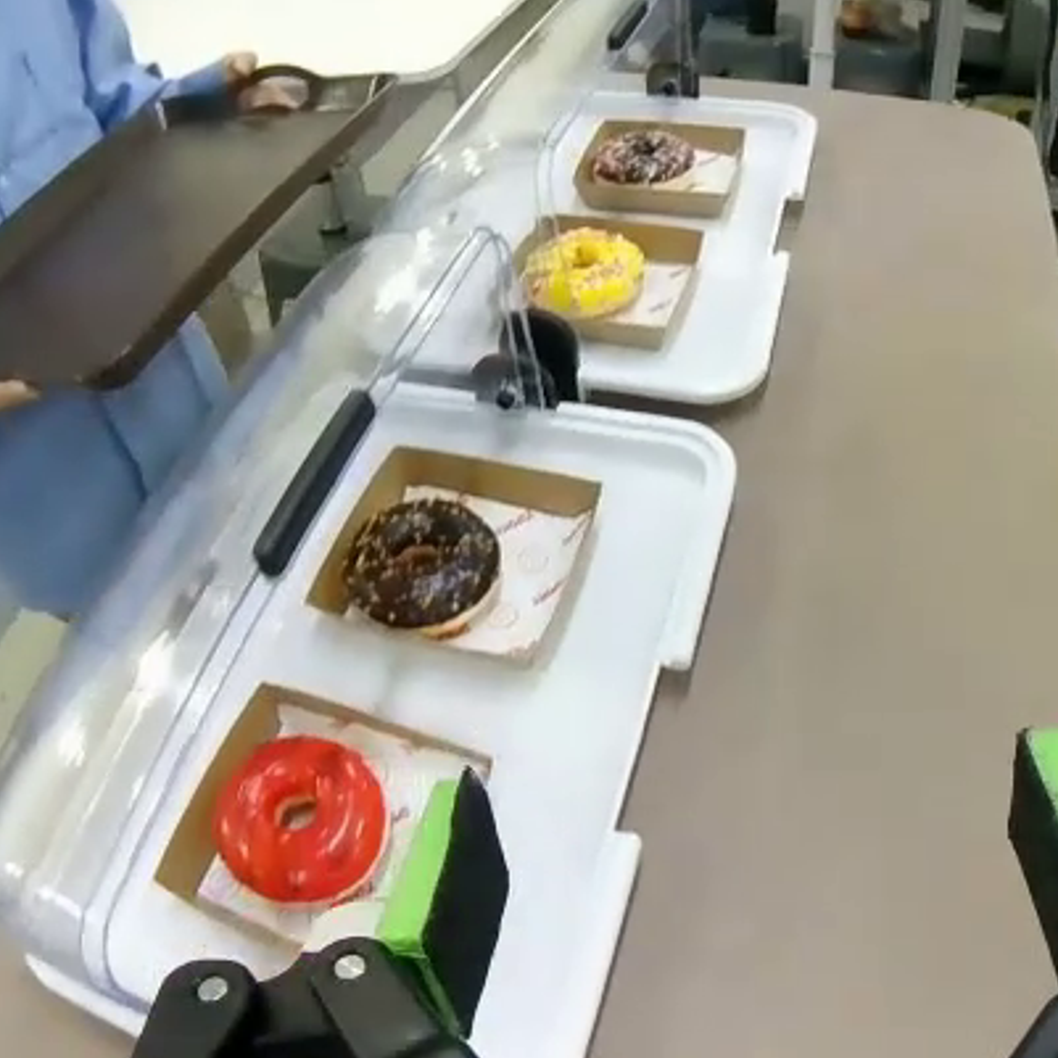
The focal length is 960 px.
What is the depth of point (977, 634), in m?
0.54
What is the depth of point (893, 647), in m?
0.54
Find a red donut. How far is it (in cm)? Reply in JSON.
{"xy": [296, 816], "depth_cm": 43.3}
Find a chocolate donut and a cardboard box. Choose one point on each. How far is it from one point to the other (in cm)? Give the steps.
Chocolate donut: at (420, 571), depth ≈ 52.7 cm
Cardboard box: at (539, 513), depth ≈ 58.8 cm
Offset in the image plane ≈ 6.8 cm
Depth offset = 58.8 - 52.7 = 6.1 cm
Distance = sqrt(offset in the image plane^2 + depth offset^2) = sqrt(6.8^2 + 6.1^2) = 9.1 cm
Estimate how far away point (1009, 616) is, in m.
0.55
